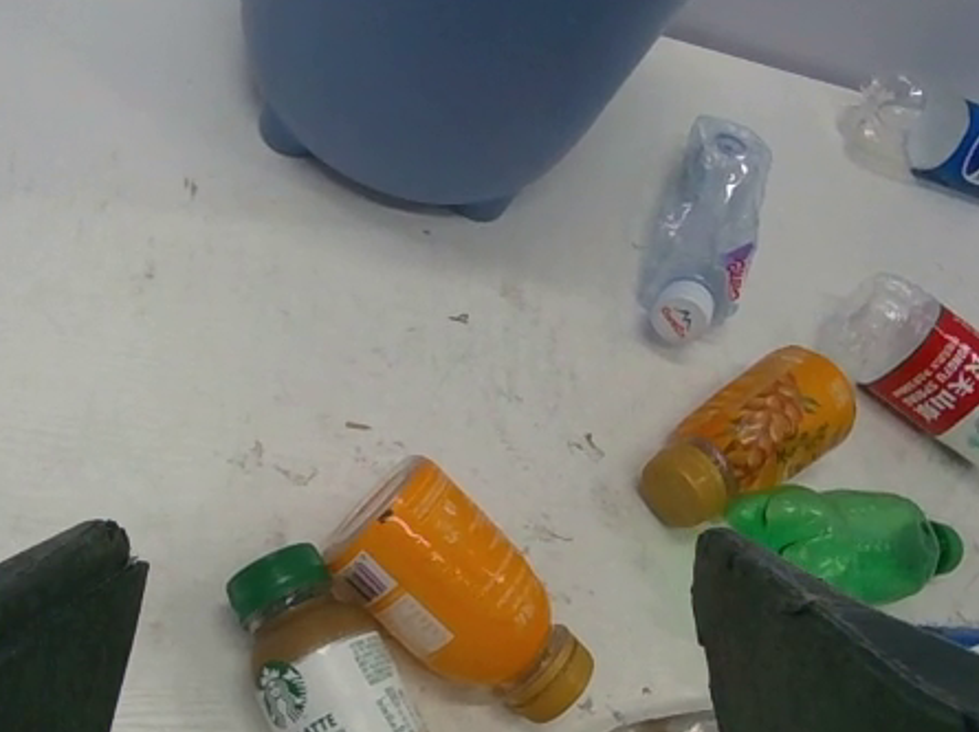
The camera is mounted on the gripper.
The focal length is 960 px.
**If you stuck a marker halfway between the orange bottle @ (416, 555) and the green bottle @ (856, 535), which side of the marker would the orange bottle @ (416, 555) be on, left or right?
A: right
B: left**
B

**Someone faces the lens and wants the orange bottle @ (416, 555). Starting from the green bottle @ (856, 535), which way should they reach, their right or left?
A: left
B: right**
B

